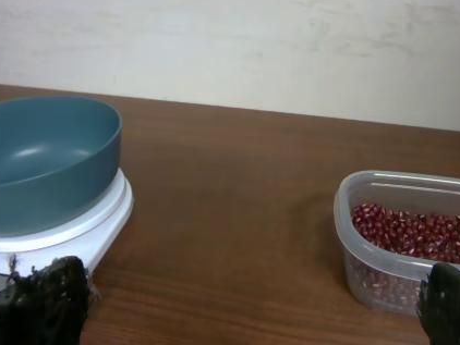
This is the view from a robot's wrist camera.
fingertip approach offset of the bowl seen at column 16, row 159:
25.3 cm
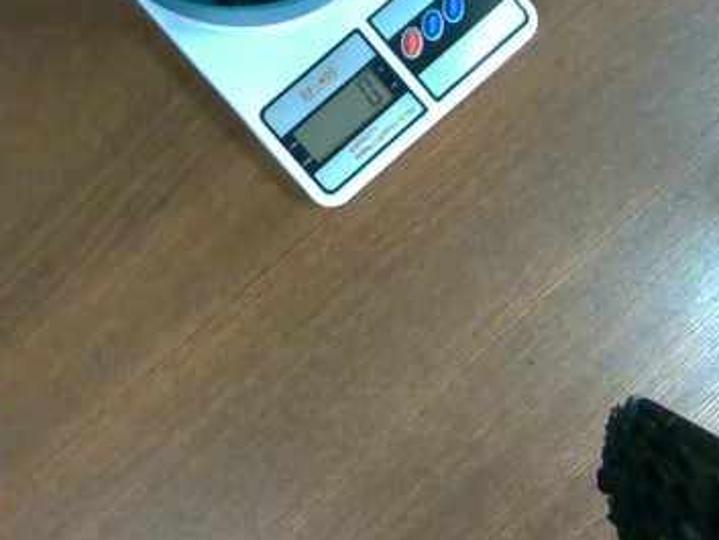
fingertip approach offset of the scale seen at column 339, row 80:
25.5 cm
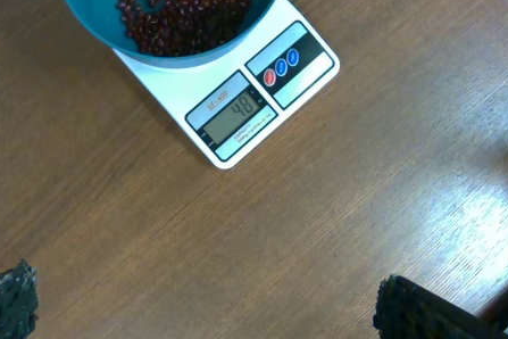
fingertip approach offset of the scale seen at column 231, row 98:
25.6 cm
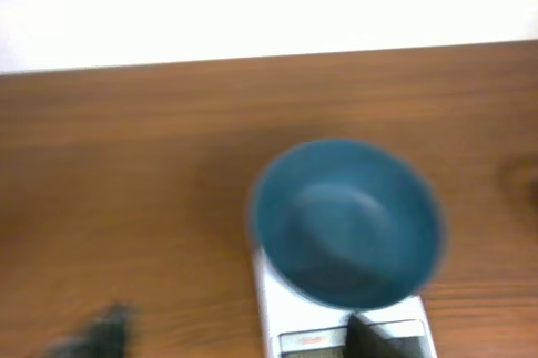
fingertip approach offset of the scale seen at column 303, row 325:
18.9 cm
